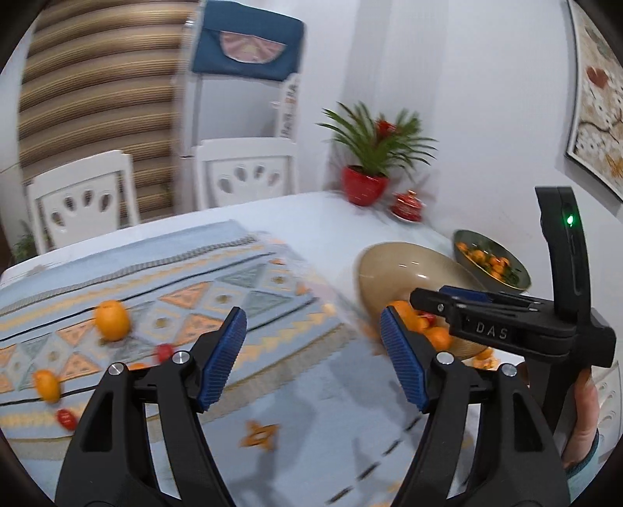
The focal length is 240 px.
The z-distance from the camera to point (462,142) is 58.7 cm.
The camera sees point (313,305) at a depth of 36.1 cm.
Between point (394,415) and point (434,153), the distance is 74.9 cm.
Given point (434,153) and point (394,415), the farther one from the lens is point (434,153).
The actual distance between point (313,305) and point (347,62) is close to 74.3 cm.
A string stretched from point (337,256) to point (462,142) would measure 54.7 cm.
